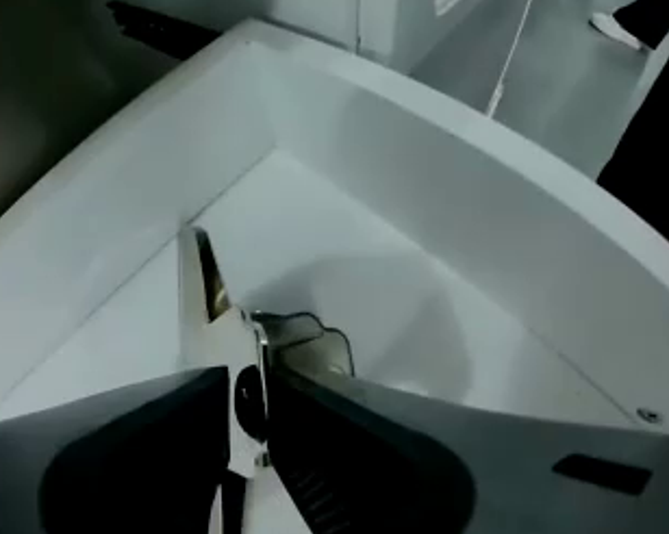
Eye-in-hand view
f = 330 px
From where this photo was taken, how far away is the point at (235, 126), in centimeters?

15.7cm.

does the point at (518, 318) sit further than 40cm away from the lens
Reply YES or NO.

NO.

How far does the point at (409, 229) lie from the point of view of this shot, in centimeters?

17.1cm.

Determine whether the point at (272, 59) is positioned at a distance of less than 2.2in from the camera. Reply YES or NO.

NO.

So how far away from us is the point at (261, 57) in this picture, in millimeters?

133mm.

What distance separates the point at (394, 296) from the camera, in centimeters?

17.0cm.

